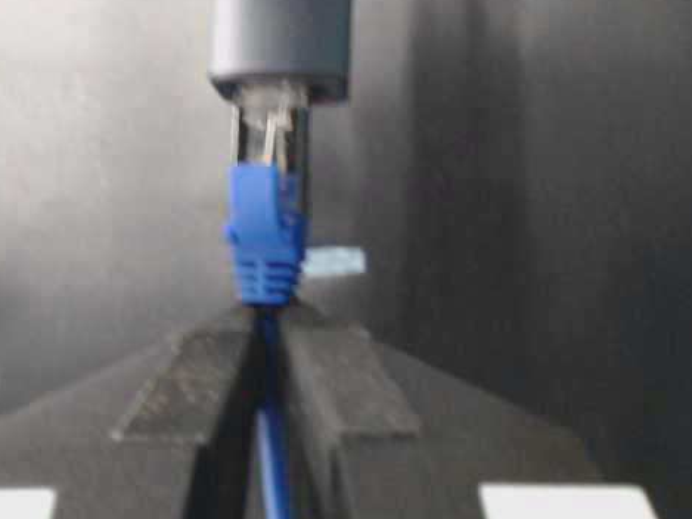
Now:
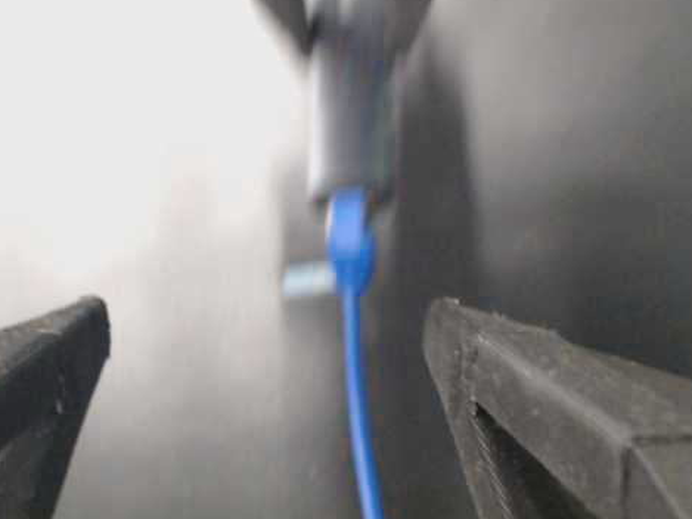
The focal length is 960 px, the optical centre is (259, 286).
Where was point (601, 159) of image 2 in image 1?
out of view
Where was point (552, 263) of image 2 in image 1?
[677, 235]
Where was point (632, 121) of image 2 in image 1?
out of view
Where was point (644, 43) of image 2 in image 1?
out of view
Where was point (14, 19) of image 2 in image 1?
out of view
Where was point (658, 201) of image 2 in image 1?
out of view
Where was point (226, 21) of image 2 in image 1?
out of view
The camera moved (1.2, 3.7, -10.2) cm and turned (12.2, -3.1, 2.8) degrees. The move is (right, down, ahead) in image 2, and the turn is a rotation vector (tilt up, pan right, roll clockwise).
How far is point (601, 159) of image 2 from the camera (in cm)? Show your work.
Match in image 1: out of view, so can't triangulate
Depth ≈ 32.7 cm
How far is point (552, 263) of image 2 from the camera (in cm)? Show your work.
Match in image 1: (677, 235)
Lens distortion: small
Corrected for the turn = (677, 235) rotated by (-12.2, 3.1, -2.8) degrees = (747, 420)
Shift in x = 747 − 552 = 195 px
Pixels from centre = 747 − 259 = 488 px
Depth = (focal length × move right − pixels from centre × move ahead) ÷ shift = (960 × 1.2 − 488 × (-10.2)) ÷ 195 = (1152 − (-4977.6)) ÷ 195 = 6129.6 ÷ 195 = 31.4 cm
